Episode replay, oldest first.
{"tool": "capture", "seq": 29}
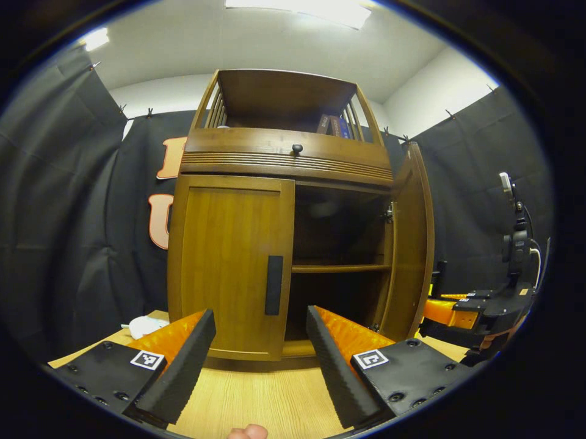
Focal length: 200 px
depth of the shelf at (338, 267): 44.3 centimetres
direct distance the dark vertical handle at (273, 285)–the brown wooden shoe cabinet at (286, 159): 32.7 centimetres
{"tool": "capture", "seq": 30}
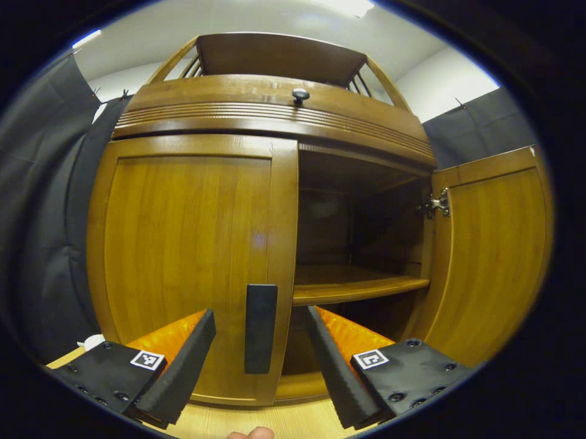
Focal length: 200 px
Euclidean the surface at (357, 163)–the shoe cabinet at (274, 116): 15.4 centimetres
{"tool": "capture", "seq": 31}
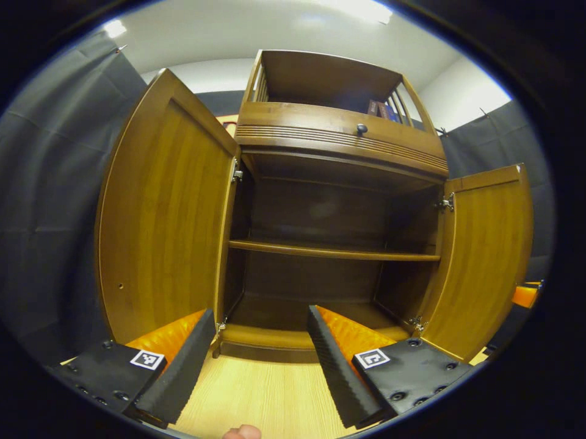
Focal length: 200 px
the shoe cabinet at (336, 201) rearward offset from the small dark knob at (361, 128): 35.8 centimetres
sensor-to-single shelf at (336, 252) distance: 38.6 centimetres
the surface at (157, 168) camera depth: 16.3 centimetres
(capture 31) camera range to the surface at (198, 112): 20.9 centimetres
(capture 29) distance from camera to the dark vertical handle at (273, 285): 37.0 centimetres
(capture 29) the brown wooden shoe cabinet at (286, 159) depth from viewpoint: 45.2 centimetres
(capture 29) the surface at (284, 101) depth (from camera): 74.2 centimetres
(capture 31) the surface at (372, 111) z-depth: 60.3 centimetres
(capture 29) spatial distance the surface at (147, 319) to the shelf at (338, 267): 63.1 centimetres
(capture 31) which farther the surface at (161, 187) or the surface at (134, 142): The surface at (161, 187)
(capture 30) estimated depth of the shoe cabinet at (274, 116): 23.6 centimetres
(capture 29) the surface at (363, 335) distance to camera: 9.7 centimetres
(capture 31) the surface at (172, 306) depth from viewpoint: 20.9 centimetres
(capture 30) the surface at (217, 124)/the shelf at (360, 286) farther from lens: The shelf at (360, 286)
